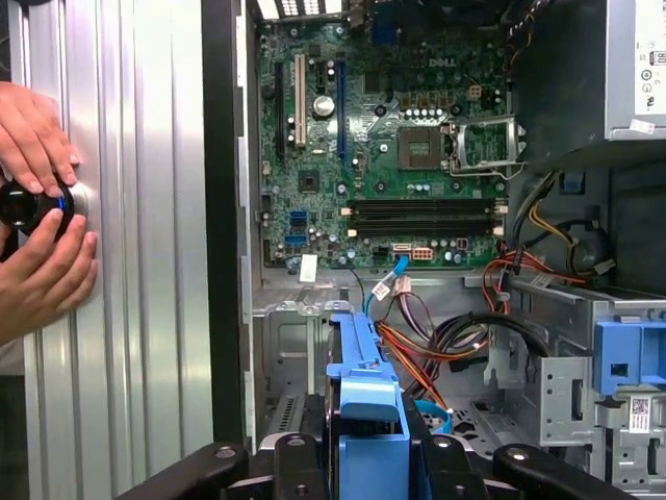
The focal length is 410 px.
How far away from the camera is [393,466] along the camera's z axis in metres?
0.114

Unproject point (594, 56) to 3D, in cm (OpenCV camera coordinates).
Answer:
(17.6, -13.4, 27.4)

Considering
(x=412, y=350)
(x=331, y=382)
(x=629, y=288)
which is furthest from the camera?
(x=629, y=288)

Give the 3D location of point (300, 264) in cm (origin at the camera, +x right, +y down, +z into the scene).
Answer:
(-3.3, 0.8, 41.3)

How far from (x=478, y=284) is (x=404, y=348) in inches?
4.40

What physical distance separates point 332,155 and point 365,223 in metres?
0.075

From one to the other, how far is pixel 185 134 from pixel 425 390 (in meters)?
0.347

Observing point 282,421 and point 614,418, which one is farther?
point 282,421

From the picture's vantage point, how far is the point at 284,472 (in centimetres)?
9.1

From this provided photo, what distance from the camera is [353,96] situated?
404 millimetres

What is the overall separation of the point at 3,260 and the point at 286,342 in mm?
287

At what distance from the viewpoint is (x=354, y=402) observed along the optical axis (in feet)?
0.396

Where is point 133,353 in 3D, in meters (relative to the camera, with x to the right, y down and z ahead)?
(-0.216, 0.106, 0.442)

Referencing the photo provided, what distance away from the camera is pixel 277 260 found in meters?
0.413

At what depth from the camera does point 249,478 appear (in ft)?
0.328

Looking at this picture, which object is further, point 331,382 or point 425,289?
point 425,289

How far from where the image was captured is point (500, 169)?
394mm

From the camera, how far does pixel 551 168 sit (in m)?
0.373

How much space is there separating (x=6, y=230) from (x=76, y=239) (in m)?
0.061

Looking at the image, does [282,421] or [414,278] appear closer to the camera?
[282,421]

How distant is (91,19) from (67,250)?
0.798 ft

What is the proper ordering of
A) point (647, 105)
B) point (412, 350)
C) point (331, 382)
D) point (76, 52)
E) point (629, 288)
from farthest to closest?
1. point (76, 52)
2. point (629, 288)
3. point (412, 350)
4. point (647, 105)
5. point (331, 382)

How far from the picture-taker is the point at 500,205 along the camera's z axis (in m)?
0.389
